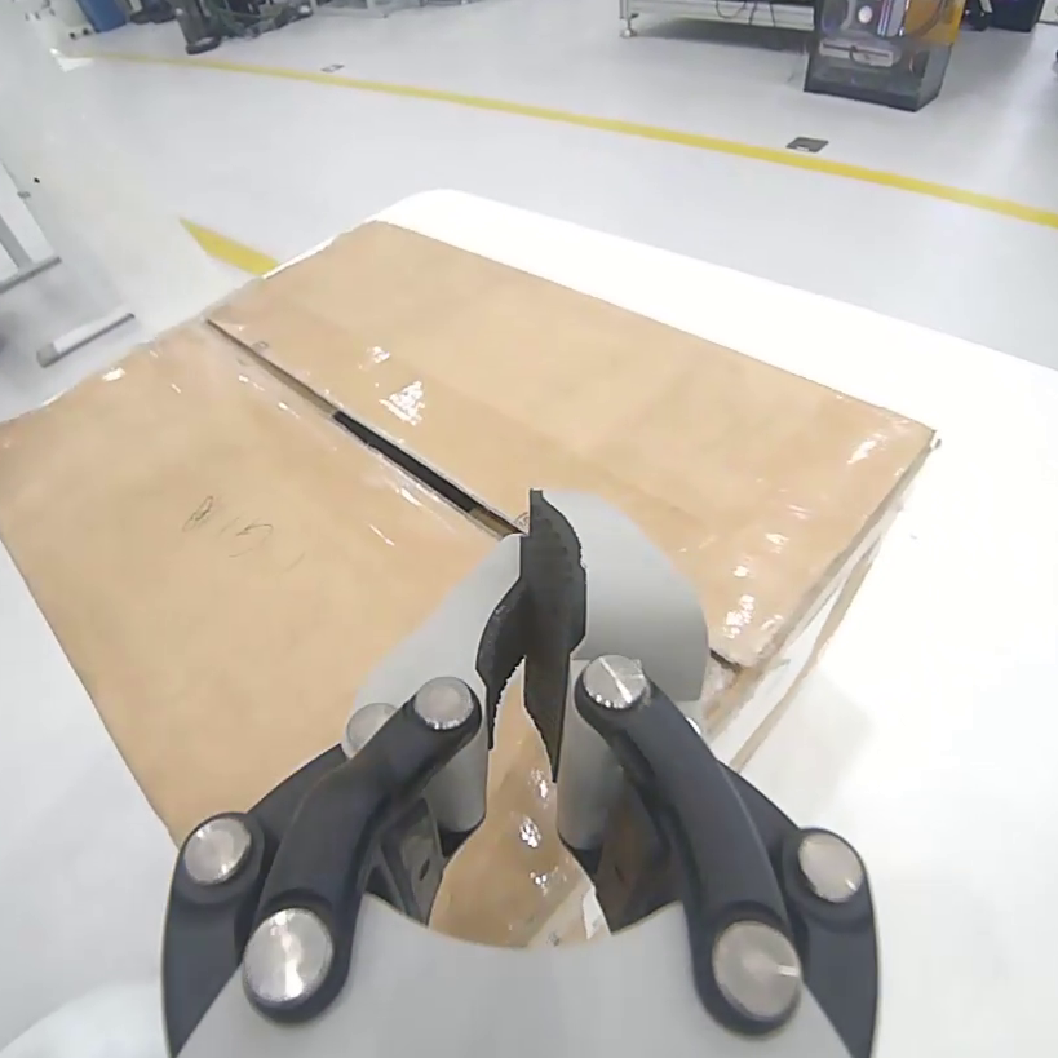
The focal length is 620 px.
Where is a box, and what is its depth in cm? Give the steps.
Position in the image: (344, 437)
Edges: (20, 570), (931, 433)
Size in the image = √((931 − 20)² + (570 − 433)²) = 921 px
Real size ≈ 32.0 cm
Depth = focal length × real size ÷ size in the image = 620 × 32.0 ÷ 921 = 21.5 cm
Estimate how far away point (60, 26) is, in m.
5.157
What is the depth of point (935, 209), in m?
1.685
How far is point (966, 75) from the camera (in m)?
2.251
